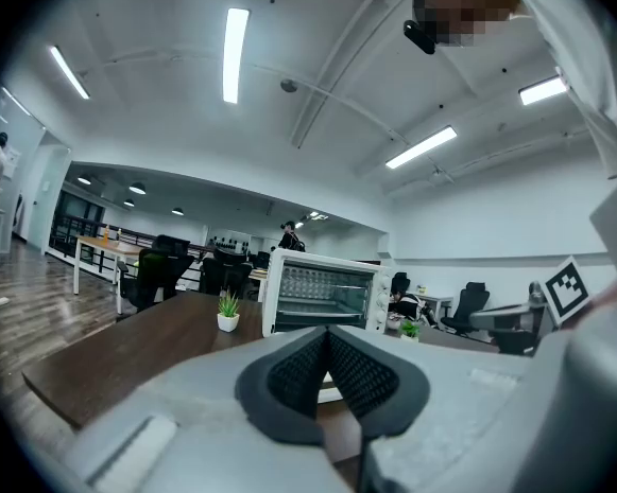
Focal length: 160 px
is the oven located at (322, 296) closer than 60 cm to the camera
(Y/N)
N
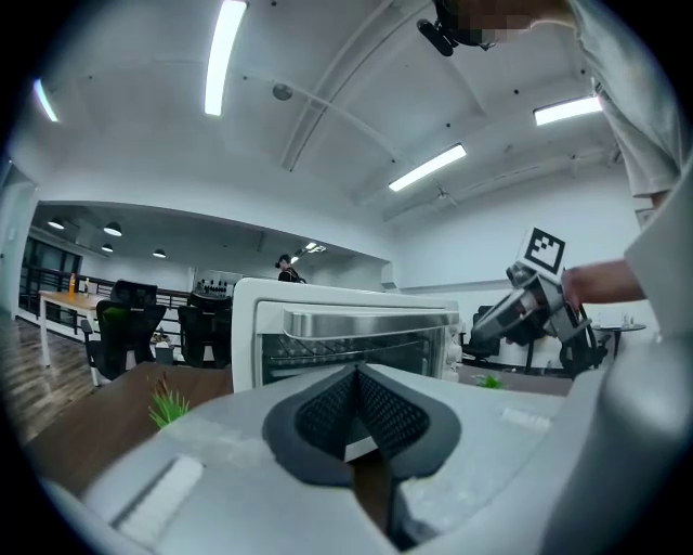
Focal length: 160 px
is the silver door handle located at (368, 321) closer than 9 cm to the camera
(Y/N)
N
